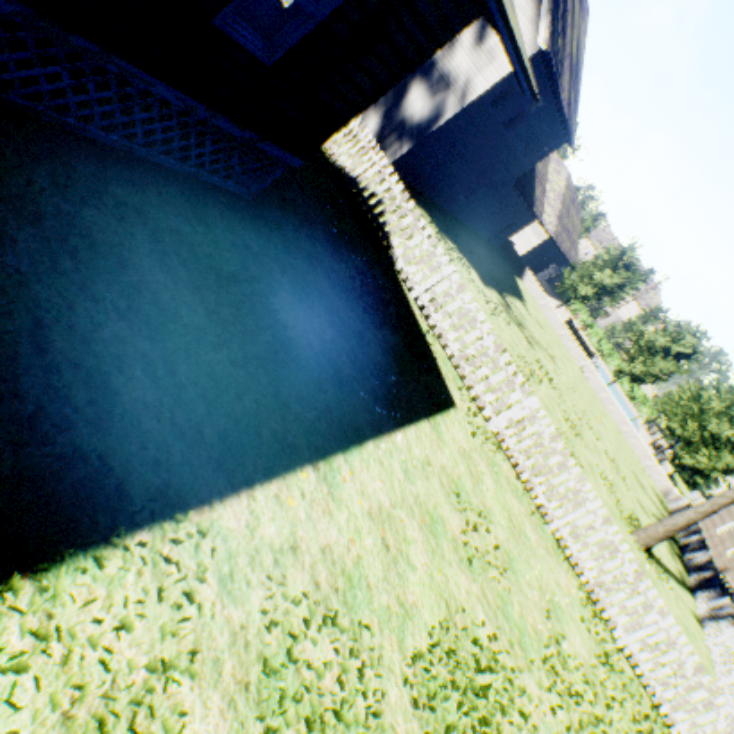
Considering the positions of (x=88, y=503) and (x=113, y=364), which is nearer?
(x=88, y=503)

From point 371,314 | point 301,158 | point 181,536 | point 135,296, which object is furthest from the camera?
point 371,314

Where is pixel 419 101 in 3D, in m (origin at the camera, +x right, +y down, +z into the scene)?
(1.96, -9.92, 20.05)

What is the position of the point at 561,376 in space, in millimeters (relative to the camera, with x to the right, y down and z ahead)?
(9799, 377, 28537)

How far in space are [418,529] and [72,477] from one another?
4.80 meters

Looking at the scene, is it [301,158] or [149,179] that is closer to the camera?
[149,179]

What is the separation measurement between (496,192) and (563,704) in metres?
25.0

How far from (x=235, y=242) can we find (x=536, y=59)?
16139 mm

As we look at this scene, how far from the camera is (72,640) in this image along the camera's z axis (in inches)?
149

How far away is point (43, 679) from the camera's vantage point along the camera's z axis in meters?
3.56

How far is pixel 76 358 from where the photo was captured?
4.79 metres

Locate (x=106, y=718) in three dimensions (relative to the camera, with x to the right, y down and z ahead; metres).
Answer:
(-1.44, 1.92, 3.63)

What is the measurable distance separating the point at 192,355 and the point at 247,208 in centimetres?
374

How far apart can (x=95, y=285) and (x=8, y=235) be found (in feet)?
2.60

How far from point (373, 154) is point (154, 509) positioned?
11.5 m

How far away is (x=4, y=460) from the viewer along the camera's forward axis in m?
3.95

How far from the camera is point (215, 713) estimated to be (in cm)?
431

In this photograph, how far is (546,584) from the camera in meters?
10.9

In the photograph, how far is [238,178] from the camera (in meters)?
8.53

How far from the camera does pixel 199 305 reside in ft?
21.4

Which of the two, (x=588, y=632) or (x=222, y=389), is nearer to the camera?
(x=222, y=389)

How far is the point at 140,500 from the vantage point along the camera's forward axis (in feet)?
15.2

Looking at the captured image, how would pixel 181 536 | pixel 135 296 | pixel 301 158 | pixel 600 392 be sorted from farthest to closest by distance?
pixel 600 392 → pixel 301 158 → pixel 135 296 → pixel 181 536
